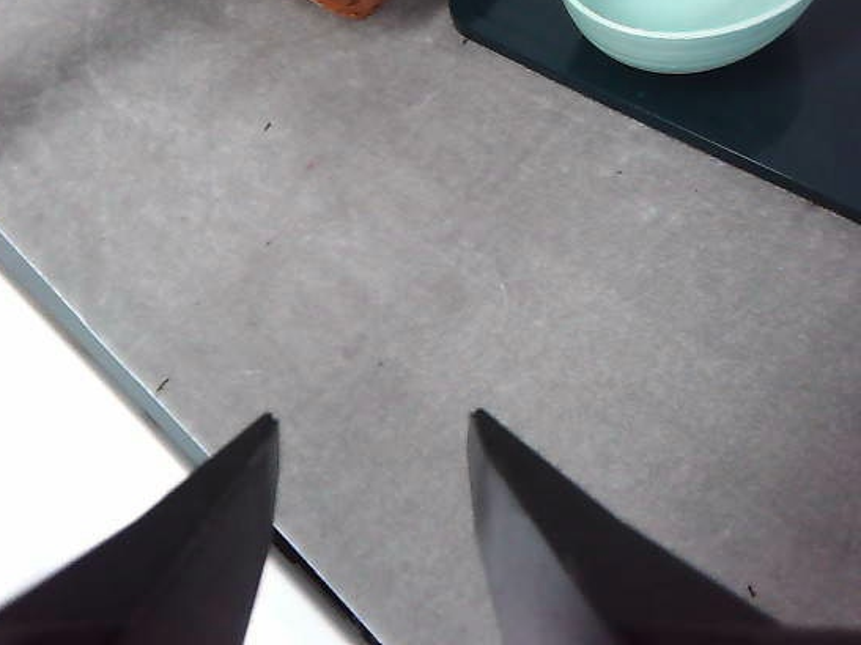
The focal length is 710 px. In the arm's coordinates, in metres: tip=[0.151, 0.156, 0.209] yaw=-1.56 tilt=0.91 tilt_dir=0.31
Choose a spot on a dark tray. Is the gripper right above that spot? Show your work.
Dark tray: pixel (778, 114)
Where the gripper would land: (537, 553)
Gap right in the image ≈ 0.126 m
Gap up in the image ≈ 0.179 m
Image right, in the arm's axes = (cos(yaw), sin(yaw)) = (cos(-1.56), sin(-1.56)) = (0.011, -1.000)
Image up, in the arm's axes = (-sin(yaw), cos(yaw)) = (1.000, 0.011)
Move = gap right * image right + gap up * image up = 0.126 * (0.011, -1.000) + 0.179 * (1.000, 0.011) = (0.180, -0.124) m
New position = tip + move = (0.151, 0.156) + (0.180, -0.124) = (0.331, 0.032) m
Distance to move = sqrt(0.180^2 + (-0.124)^2) = 0.219 m
Lined up (within 0.02 m)? 0.219 >= 0.02, so no
